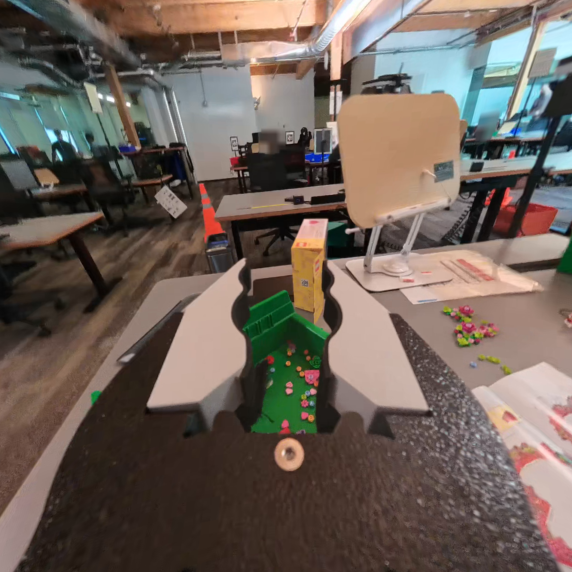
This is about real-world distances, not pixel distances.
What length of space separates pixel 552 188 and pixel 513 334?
5726mm

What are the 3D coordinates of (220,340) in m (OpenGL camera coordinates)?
(-0.022, -0.018, -0.081)

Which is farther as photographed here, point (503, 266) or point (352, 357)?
point (503, 266)

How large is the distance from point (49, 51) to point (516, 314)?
26.578 feet

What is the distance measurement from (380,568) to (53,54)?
318.86 inches

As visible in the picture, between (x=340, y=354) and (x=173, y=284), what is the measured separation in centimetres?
66.4

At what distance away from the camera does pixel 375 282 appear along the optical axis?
589 millimetres

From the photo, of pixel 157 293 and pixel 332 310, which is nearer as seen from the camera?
pixel 332 310

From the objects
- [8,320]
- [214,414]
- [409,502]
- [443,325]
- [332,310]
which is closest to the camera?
[409,502]

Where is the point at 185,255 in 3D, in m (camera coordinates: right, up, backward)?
(-1.210, 0.376, -2.894)

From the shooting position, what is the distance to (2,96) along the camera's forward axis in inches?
173.75

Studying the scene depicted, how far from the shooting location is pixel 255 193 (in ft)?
7.507

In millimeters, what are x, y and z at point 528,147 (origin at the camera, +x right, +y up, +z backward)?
(4283, 2457, -4290)

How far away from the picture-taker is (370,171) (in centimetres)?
47.6

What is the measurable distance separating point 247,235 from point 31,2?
3.452 meters

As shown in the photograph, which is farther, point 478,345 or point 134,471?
point 478,345

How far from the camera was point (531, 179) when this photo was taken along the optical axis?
2.218 feet

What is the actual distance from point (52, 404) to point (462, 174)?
2913 mm

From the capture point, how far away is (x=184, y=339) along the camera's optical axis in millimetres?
81

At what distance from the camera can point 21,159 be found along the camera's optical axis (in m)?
2.523

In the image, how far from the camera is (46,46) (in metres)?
4.470

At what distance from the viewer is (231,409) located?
0.234 ft

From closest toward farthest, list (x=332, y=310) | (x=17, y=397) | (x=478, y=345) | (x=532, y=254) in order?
(x=332, y=310), (x=478, y=345), (x=532, y=254), (x=17, y=397)
